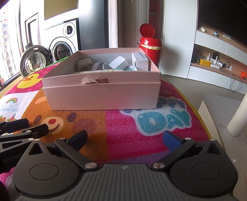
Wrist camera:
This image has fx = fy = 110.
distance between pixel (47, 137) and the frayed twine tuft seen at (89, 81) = 11.1 centimetres
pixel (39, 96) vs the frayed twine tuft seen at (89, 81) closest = The frayed twine tuft seen at (89, 81)
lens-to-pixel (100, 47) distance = 113.9 centimetres
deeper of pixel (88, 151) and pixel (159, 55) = Pixel (159, 55)
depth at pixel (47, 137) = 14.5 centimetres
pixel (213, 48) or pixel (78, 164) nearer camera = Pixel (78, 164)
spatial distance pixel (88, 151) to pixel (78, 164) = 8.7 centimetres
